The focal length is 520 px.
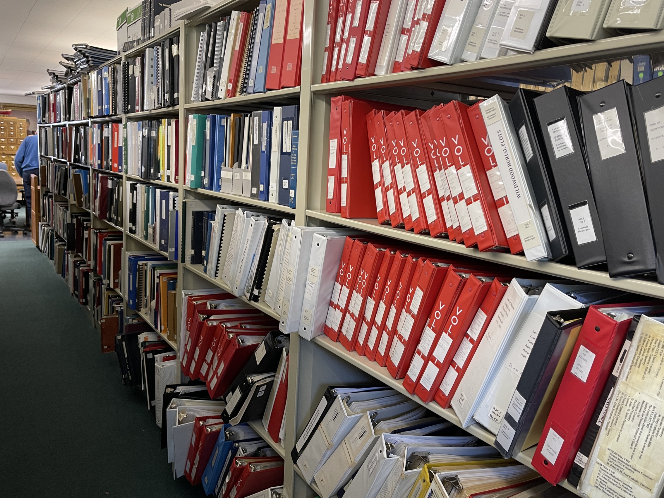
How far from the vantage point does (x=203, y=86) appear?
2.23 metres

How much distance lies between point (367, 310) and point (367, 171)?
1.24ft

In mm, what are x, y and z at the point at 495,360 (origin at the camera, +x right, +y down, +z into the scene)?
(315, 214, 1003)

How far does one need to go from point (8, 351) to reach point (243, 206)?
2.25 meters

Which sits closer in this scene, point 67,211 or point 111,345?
point 111,345

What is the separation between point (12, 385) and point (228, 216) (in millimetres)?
1977

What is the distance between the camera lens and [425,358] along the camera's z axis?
46.1 inches

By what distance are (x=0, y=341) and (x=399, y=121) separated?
3652 millimetres

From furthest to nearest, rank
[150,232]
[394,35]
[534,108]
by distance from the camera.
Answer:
[150,232]
[394,35]
[534,108]

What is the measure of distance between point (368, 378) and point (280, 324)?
382 millimetres

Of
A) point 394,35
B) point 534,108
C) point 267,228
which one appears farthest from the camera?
point 267,228

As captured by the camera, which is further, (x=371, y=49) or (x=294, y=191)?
(x=294, y=191)

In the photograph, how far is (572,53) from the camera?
0.83 m

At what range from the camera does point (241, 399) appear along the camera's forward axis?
1.89m

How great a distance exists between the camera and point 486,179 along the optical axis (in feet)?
3.37

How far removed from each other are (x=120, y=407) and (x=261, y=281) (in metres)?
1.54

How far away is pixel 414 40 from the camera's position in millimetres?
1134

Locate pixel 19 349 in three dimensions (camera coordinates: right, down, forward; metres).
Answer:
(-2.15, 0.69, 3.56)

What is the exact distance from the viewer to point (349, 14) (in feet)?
4.42

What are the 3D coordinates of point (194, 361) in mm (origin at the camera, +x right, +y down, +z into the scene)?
(-597, 490, 2256)

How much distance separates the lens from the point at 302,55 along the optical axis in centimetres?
154

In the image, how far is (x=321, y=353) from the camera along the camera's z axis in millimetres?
1641

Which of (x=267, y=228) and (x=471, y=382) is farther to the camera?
(x=267, y=228)
